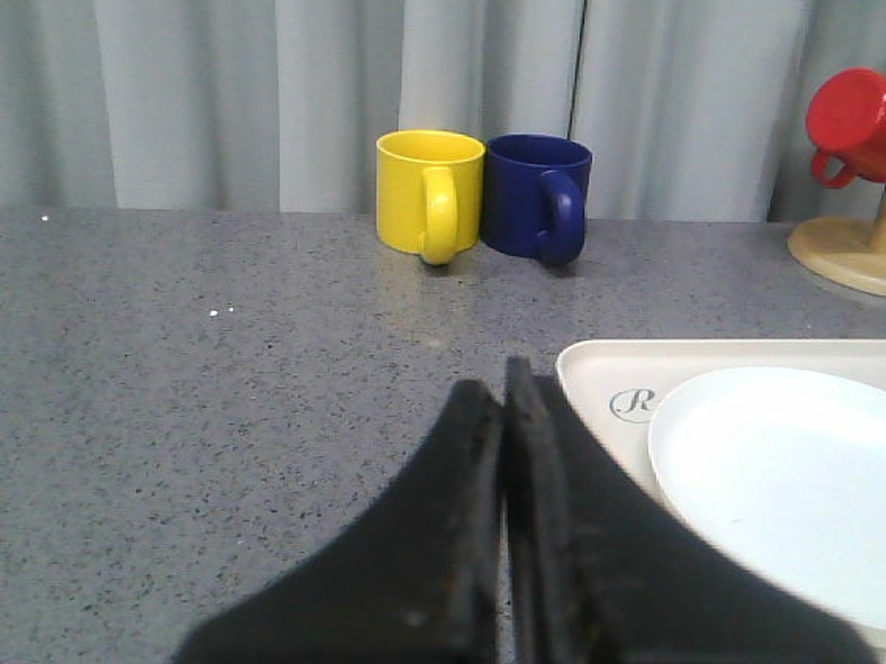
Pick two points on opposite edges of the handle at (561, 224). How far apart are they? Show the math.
Real size ≈ 6.9 cm
Edges: (558, 265), (565, 176)
Apparent size = √((565 − 558)² + (265 − 176)²) = 89 px
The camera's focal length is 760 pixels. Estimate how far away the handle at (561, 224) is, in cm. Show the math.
Distance = focal length × real size ÷ apparent size = 760 × 6.9 ÷ 89 = 58.9 cm
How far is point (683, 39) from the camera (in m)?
0.668
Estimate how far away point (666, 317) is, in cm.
55.3
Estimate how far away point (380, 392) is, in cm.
44.4
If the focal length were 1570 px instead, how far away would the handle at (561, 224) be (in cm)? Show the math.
Distance = focal length × real size ÷ apparent size = 1570 × 6.9 ÷ 89 = 121.7 cm
